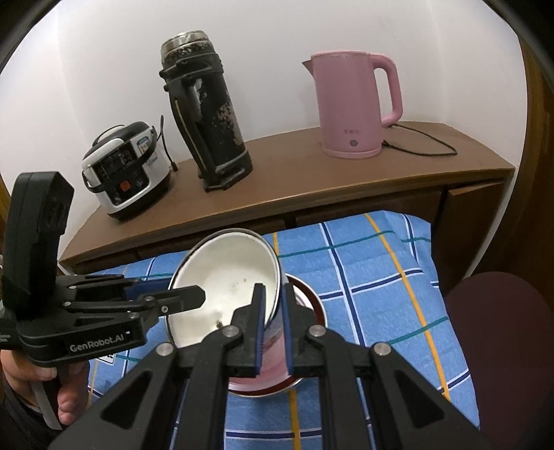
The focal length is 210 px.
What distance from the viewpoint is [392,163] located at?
360mm

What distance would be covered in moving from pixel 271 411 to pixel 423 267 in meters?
0.292

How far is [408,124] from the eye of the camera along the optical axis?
1.802ft

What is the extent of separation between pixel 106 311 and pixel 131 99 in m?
0.753

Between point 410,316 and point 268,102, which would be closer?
point 410,316

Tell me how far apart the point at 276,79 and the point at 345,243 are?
21.45 inches

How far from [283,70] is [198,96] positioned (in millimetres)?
365

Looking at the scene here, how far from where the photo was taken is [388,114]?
35.8 centimetres

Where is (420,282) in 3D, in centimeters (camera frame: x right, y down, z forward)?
(19.6, 6.0, 22.1)

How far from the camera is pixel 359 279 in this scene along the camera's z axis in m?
0.253

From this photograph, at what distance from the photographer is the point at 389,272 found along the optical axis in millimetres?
245

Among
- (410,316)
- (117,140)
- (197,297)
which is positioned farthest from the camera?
(117,140)

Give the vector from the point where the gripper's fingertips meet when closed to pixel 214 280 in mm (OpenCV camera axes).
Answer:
(-52, 3, 56)

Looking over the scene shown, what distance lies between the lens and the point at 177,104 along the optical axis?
0.928 ft

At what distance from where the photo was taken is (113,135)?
330 millimetres

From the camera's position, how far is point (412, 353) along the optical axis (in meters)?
0.166

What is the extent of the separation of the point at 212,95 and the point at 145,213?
0.995 feet

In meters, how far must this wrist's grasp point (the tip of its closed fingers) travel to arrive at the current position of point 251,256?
0.048

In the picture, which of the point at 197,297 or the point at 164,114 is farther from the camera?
the point at 164,114

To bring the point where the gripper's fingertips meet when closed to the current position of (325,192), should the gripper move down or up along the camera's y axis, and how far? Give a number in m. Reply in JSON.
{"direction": "up", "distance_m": 0.109}

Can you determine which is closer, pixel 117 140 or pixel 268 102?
pixel 117 140

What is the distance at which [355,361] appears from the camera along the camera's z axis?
0.066m

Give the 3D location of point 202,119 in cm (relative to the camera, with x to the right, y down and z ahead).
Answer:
(-12.4, -21.2, 32.7)

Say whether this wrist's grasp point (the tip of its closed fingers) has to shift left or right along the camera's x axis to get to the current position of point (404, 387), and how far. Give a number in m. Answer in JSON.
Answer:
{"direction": "right", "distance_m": 0.046}

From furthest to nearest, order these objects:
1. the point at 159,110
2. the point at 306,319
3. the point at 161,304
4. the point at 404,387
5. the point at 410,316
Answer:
the point at 159,110 > the point at 410,316 > the point at 161,304 > the point at 306,319 > the point at 404,387

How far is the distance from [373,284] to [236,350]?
8.74 inches

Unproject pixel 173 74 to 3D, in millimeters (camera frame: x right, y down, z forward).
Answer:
(-165, -277, 253)
